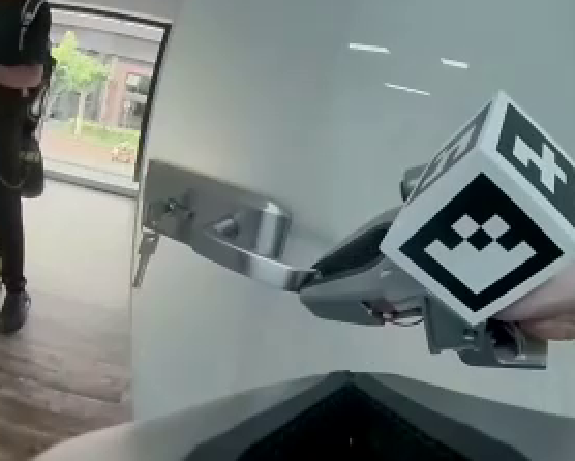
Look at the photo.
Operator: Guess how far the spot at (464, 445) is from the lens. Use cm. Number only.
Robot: 5.7
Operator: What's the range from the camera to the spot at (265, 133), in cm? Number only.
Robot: 28.3
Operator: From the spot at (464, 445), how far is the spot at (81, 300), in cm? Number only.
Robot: 184.4
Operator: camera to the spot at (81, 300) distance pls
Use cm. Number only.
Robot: 150.3
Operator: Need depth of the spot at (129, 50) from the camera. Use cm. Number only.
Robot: 281.0
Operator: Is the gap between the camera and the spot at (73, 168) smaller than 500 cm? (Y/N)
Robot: Y.
